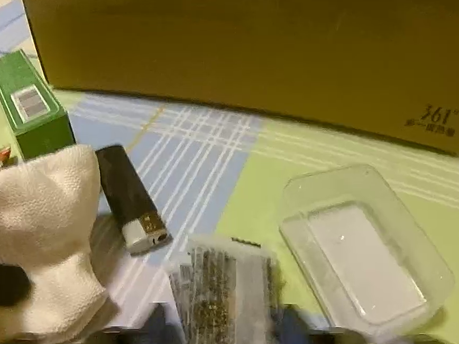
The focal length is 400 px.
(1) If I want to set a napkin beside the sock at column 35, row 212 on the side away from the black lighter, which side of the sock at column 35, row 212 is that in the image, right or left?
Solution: left
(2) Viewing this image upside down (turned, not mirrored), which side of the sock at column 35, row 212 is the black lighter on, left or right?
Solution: left
